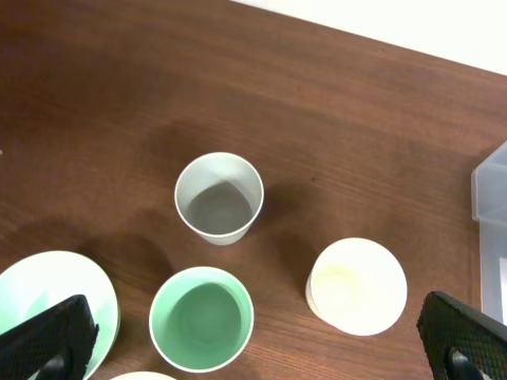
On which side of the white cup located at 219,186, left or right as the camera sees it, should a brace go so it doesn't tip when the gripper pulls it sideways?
right
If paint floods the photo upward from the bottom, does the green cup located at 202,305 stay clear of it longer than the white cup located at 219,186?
no
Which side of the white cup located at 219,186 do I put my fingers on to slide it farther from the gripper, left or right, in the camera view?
right
